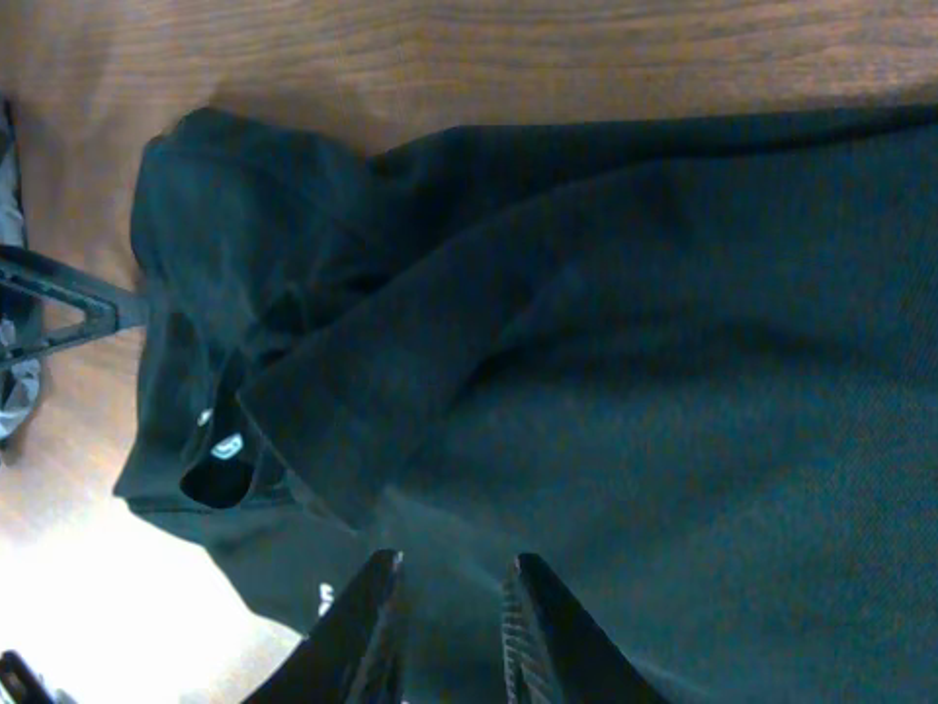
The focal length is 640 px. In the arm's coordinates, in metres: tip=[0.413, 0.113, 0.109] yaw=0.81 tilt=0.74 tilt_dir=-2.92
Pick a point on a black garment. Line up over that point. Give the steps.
Black garment: at (651, 351)
Going straight down, the gripper lands at: (688, 457)
Offset right in the picture ≈ -0.013 m
Offset up in the picture ≈ 0.031 m
Picture right, in the arm's axes = (cos(yaw), sin(yaw)) = (cos(0.81), sin(0.81)) = (0.689, 0.724)
Picture up, in the arm's axes = (-sin(yaw), cos(yaw)) = (-0.724, 0.689)
Move = offset right × picture right + offset up × picture up = -0.013 × (0.689, 0.724) + 0.031 × (-0.724, 0.689) = (-0.031, 0.012) m
Target = tip + move = (0.413, 0.113) + (-0.031, 0.012) = (0.382, 0.125) m
Length of the move = √((-0.031)² + 0.012²) = 0.033 m
Lined up before moving (within 0.02 m)? 0.033 ≥ 0.02, so no
